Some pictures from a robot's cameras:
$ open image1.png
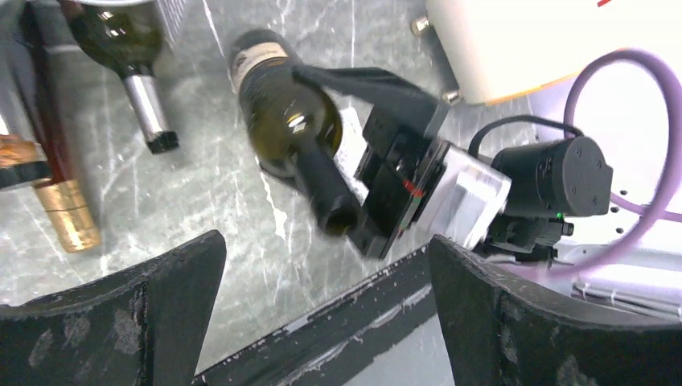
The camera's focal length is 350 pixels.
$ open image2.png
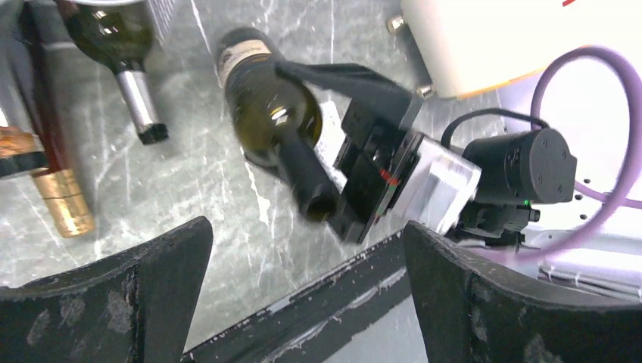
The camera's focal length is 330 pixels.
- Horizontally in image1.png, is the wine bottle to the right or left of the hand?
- Left
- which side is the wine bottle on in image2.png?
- Left
